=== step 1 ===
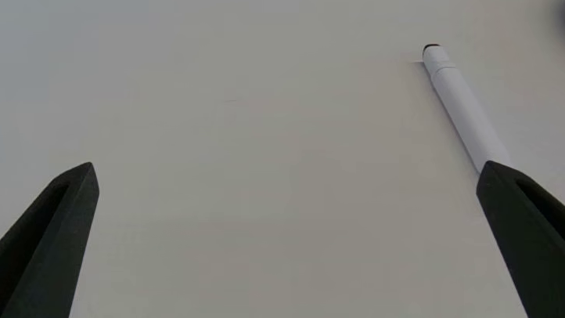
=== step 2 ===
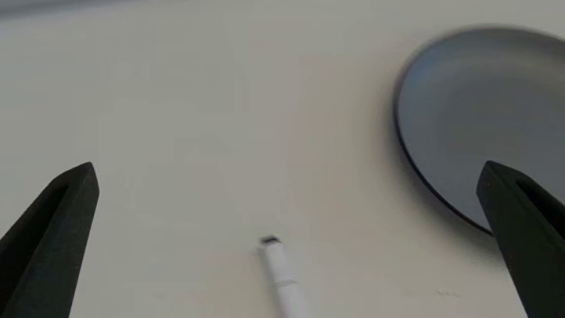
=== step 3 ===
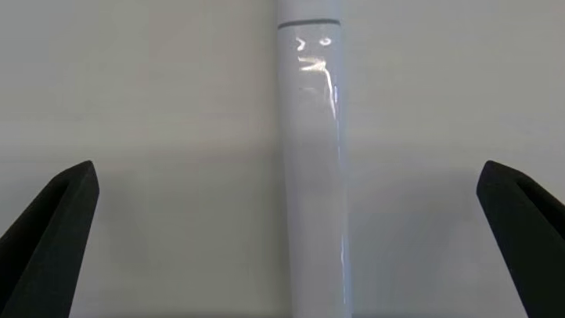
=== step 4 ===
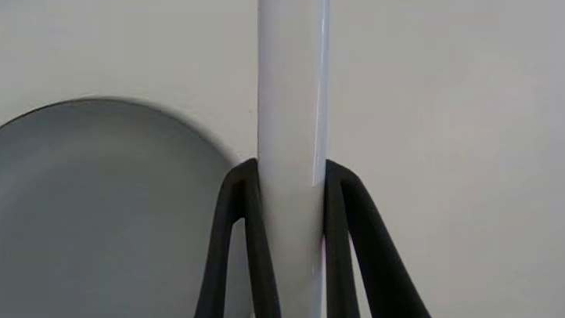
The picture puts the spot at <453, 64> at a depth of 437 mm.
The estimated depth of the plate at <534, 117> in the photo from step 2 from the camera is 451 mm.
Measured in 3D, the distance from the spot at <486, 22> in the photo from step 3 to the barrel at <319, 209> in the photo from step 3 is 69 mm.
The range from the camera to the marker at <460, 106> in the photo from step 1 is 318 mm.
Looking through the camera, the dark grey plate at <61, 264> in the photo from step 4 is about 327 mm away.
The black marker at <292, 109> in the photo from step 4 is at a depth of 111 mm.
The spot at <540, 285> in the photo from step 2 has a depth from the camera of 96 mm.
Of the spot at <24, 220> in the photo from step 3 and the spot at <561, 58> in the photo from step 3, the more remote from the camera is the spot at <561, 58> in the photo from step 3.
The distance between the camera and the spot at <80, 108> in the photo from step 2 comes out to 433 mm.
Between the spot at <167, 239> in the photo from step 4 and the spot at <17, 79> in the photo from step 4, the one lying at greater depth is the spot at <17, 79> in the photo from step 4.
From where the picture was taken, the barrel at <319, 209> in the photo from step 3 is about 135 mm away.
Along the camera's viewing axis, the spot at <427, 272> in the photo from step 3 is 143 mm out.
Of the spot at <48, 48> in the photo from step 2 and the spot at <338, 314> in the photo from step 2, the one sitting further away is the spot at <48, 48> in the photo from step 2.
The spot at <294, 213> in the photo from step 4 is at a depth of 111 mm.
